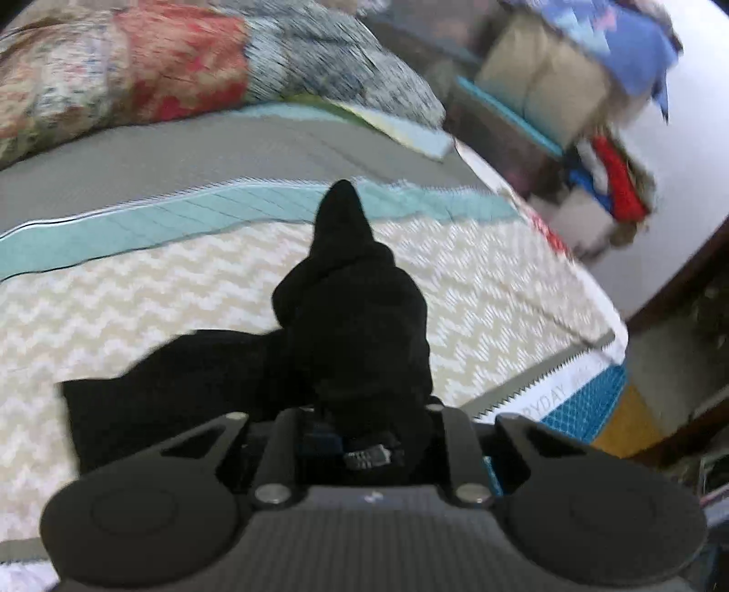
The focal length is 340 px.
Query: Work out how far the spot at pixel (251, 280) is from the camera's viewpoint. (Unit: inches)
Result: 12.2 in
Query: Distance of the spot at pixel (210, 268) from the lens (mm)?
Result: 303 mm
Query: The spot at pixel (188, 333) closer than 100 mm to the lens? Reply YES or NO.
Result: NO
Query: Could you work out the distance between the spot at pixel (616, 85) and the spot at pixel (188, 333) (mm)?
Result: 969 mm
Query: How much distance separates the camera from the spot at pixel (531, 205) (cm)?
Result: 78.2 cm
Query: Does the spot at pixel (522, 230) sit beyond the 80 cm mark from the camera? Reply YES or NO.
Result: NO
